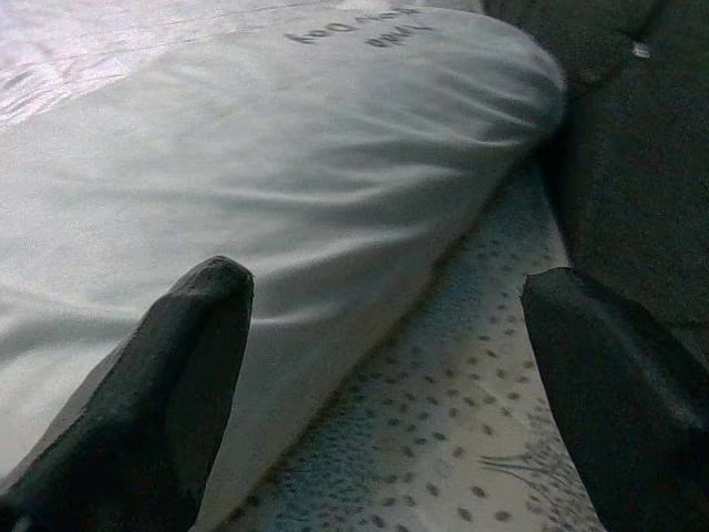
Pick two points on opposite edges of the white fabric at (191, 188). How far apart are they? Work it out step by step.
Physical size ≈ 25.1 cm
Opposite edges: (86, 96), (371, 346)
Size in pixels = √((371 − 86)² + (346 − 96)²) = 379 px
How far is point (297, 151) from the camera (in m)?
0.258
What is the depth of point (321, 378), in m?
0.239
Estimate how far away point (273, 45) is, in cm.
33.5
